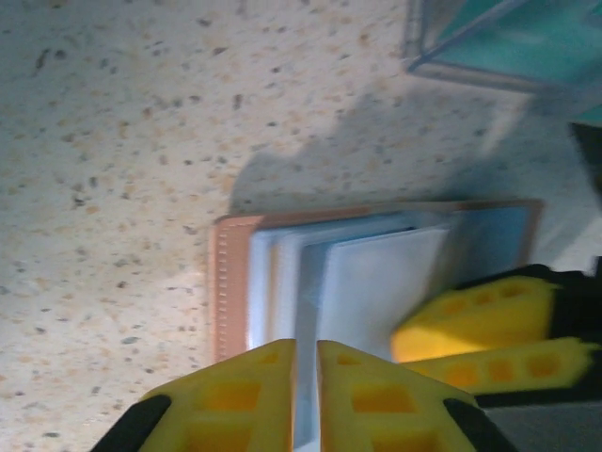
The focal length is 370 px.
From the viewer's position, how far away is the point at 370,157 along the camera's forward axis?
0.134 metres

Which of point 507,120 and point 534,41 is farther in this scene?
point 507,120

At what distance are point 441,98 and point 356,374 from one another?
0.112 metres

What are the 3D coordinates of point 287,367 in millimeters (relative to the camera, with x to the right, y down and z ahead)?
(-3, 29, 75)

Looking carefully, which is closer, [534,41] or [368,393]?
[368,393]

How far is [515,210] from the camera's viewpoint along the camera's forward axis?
0.177m

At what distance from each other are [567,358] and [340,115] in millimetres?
100

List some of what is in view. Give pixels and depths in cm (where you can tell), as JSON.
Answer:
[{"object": "bench", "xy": [114, 141], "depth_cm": 9.8}, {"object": "clear box", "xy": [489, 42]}, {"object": "card holder", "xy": [233, 283], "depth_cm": 12.6}]

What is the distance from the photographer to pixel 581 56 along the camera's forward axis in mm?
148

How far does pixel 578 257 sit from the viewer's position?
22.0 centimetres

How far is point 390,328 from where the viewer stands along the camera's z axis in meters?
0.150

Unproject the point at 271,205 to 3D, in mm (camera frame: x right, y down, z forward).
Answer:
(-10, -7, 123)

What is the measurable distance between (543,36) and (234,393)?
154 millimetres

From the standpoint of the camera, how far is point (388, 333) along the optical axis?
151mm

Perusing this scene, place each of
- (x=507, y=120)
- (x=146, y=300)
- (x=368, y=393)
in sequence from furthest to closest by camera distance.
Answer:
(x=507, y=120), (x=146, y=300), (x=368, y=393)

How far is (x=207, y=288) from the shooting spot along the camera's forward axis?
0.403 ft

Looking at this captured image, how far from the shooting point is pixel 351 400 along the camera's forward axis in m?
0.065

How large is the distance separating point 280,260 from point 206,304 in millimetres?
30
